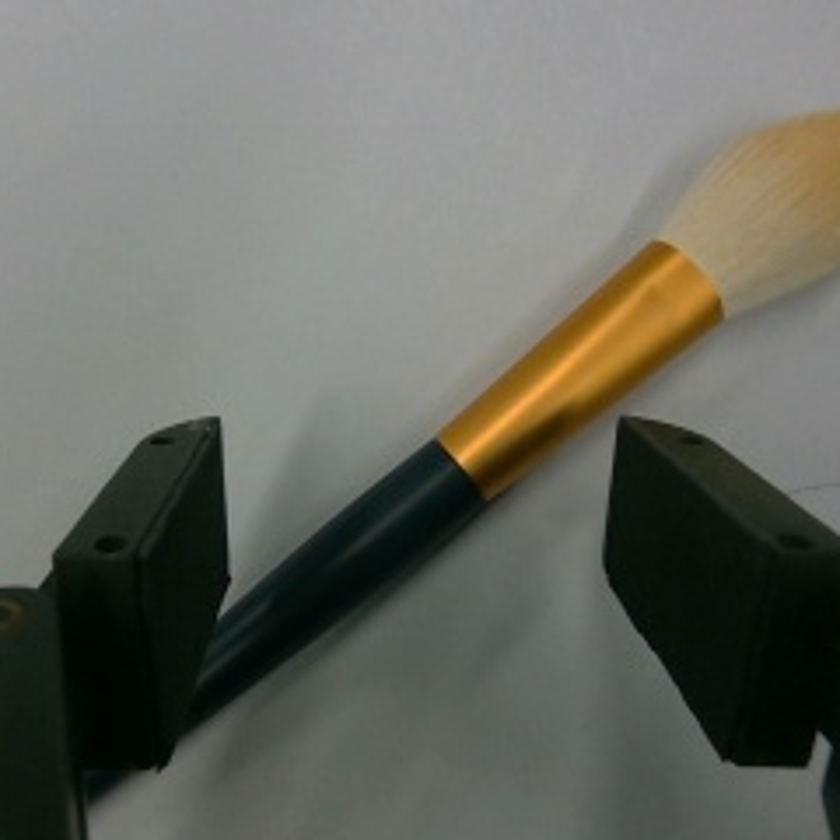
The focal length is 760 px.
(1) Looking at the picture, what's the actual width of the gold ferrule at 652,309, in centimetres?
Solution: 1.5 cm wide.
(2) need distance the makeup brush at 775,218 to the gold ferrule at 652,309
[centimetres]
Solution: 2.2 cm or so.
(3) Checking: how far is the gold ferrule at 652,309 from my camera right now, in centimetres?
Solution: Maybe 11.6 cm.
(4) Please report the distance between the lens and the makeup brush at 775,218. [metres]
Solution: Somewhere near 0.113 m.
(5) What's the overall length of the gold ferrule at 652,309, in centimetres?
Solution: About 4.7 cm.
